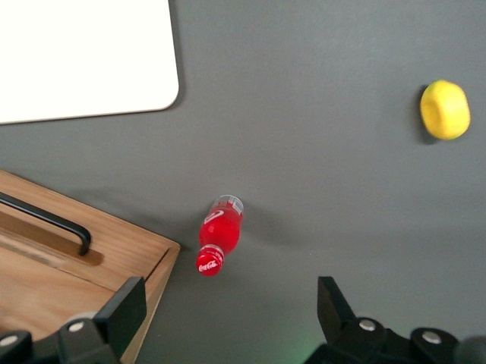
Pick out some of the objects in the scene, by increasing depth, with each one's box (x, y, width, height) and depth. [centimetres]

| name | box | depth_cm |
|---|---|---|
| wooden box | [0, 171, 180, 193] | 30.7 |
| red Coca-Cola bottle | [196, 195, 48, 81] | 35.6 |
| yellow lemon | [420, 80, 51, 60] | 40.4 |
| white board | [0, 0, 178, 123] | 43.7 |

